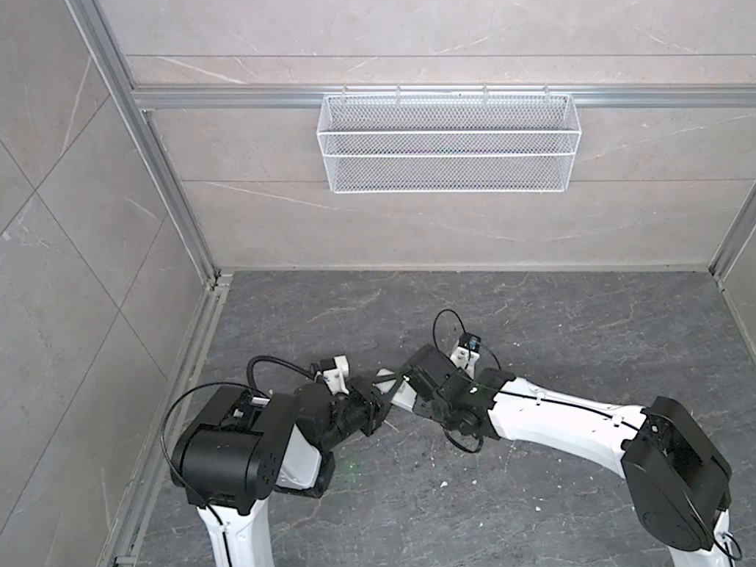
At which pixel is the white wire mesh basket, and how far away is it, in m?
(514, 147), 0.902 m
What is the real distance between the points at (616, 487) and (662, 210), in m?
0.60
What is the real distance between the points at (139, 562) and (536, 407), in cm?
68.2
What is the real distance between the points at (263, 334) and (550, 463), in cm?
63.1
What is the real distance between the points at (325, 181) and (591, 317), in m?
0.62
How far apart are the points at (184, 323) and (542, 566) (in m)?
0.89
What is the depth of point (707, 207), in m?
1.14
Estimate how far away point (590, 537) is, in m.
0.86
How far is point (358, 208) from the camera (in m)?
1.14
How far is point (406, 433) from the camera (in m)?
0.97
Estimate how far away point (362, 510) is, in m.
0.89
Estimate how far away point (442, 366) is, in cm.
71.7
